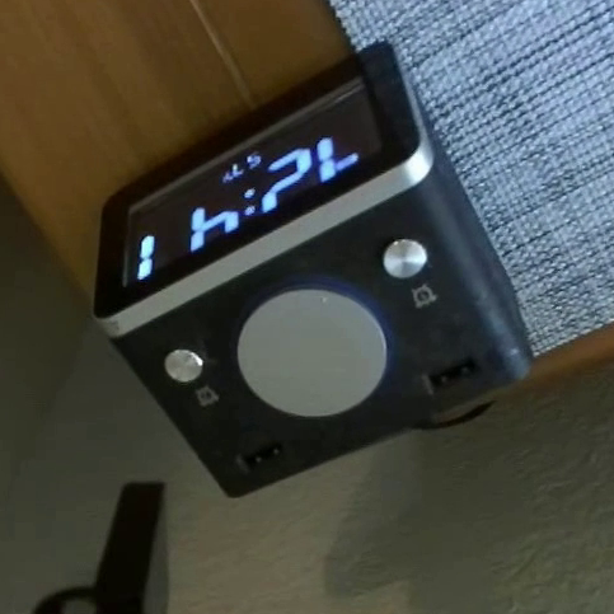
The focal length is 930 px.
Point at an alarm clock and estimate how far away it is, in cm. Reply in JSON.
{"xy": [201, 318], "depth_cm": 24.8}
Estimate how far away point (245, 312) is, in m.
0.245
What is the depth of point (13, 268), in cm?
74.5
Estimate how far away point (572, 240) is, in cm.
29.0
